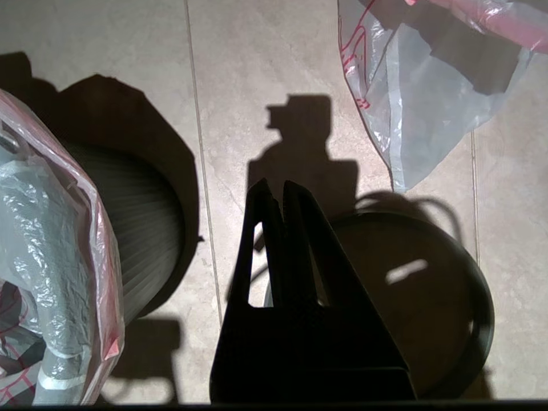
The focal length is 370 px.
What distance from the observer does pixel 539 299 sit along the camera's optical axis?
424mm

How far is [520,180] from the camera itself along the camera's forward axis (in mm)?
413

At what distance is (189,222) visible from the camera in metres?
0.452

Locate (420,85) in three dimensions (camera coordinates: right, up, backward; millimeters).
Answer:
(139, 114, -357)

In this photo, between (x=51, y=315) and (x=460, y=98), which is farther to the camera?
(x=460, y=98)

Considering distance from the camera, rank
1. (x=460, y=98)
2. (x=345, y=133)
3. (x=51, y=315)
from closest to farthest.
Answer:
(x=51, y=315) → (x=460, y=98) → (x=345, y=133)

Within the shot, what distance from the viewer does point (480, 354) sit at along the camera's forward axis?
1.397ft

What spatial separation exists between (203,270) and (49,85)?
306 millimetres

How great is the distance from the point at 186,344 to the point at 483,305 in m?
0.360

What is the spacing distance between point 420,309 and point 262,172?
0.803 feet

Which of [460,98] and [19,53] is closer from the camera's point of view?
[460,98]

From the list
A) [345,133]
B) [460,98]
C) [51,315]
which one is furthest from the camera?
[345,133]

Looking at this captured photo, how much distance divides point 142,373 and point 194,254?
185mm

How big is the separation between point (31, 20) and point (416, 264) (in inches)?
22.03

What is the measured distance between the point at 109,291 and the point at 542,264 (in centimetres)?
44.5

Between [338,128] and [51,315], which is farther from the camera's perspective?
[338,128]

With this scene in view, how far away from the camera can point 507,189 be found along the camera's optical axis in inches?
16.32

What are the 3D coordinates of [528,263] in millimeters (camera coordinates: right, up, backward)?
(282, -64, -421)

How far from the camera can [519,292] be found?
1.394 ft

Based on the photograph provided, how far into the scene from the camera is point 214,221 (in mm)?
449

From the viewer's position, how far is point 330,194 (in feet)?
1.419

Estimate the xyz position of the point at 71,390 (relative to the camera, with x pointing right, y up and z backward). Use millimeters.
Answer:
(-115, -105, -199)

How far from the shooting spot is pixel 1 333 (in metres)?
0.288
